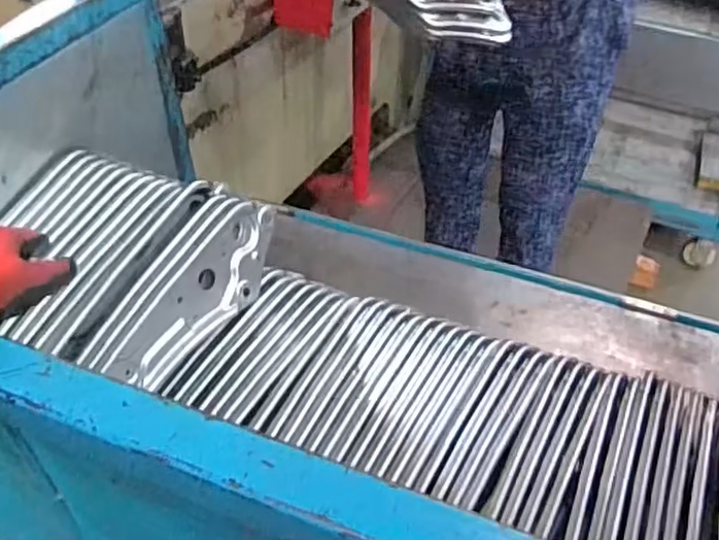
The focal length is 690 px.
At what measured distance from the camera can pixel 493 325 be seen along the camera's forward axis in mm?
1035

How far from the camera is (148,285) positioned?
2.522ft

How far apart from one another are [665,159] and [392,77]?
0.962 m

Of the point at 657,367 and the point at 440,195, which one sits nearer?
the point at 657,367

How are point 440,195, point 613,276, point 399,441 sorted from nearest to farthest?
1. point 399,441
2. point 440,195
3. point 613,276

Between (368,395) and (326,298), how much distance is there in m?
0.155

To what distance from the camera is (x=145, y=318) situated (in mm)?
756

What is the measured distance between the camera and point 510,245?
139.3 cm

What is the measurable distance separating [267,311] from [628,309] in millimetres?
540

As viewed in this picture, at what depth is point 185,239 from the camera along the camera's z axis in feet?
2.670

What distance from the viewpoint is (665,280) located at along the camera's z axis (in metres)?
2.378

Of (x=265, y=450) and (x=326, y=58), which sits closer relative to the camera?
(x=265, y=450)

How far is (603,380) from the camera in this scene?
80.3 centimetres

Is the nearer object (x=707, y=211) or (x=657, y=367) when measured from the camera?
(x=657, y=367)

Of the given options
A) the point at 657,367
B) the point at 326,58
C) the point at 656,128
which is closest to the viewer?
the point at 657,367

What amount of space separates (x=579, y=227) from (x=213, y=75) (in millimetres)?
1222

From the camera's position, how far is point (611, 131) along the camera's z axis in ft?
7.636

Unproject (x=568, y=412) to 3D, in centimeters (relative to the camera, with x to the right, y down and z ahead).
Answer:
(23.2, 15.9, 77.0)

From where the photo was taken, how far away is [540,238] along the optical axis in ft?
4.465

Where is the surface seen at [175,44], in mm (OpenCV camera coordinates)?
(-314, -385, 1184)

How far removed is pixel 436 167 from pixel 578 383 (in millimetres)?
834

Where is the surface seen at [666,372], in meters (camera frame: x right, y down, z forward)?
(0.421, 0.140, 0.945)

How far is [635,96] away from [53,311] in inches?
80.67
